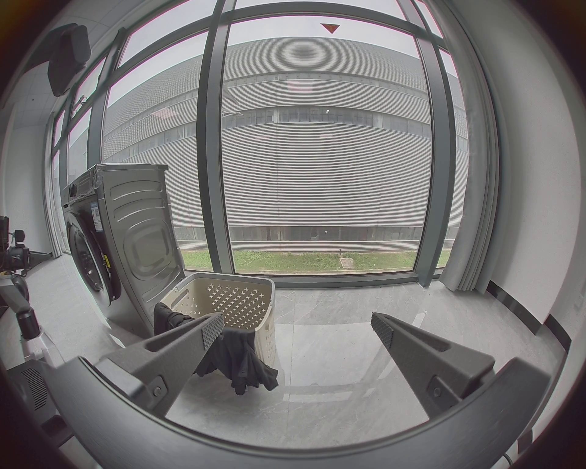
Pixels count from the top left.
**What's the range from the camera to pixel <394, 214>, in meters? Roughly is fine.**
0.96 meters

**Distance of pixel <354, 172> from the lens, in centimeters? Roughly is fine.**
89 centimeters

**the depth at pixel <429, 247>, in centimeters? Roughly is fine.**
91 centimeters

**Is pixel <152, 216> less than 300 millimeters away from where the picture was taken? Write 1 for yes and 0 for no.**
0

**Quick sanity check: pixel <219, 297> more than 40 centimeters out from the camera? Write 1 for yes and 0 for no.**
1

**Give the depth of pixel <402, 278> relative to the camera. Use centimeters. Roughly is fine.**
103 centimeters

